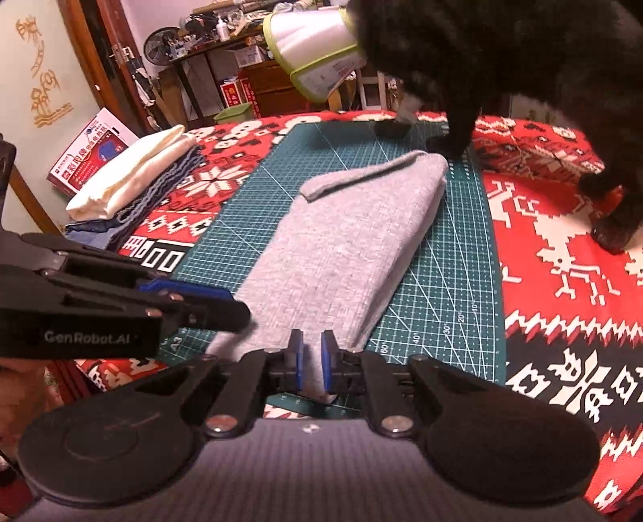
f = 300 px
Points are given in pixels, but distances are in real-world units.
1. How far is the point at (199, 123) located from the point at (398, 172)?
253.0 centimeters.
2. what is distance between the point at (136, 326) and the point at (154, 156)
40.6 centimeters.
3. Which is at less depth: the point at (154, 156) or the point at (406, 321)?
The point at (406, 321).
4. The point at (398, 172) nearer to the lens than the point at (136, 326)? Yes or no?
No.
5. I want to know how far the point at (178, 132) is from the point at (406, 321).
46.2 centimeters.
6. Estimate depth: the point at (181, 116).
226.6 centimeters.
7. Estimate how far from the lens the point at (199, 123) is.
225.6 centimeters.
